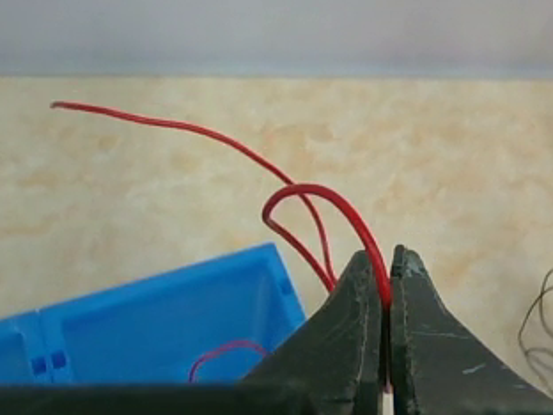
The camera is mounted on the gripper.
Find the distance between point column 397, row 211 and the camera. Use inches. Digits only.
25.6

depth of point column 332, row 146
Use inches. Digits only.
27.3

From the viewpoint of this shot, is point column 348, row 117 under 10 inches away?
No

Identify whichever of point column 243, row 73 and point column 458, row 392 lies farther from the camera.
point column 243, row 73

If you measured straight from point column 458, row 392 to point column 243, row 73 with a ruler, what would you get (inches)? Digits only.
27.6

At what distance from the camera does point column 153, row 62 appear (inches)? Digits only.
29.0

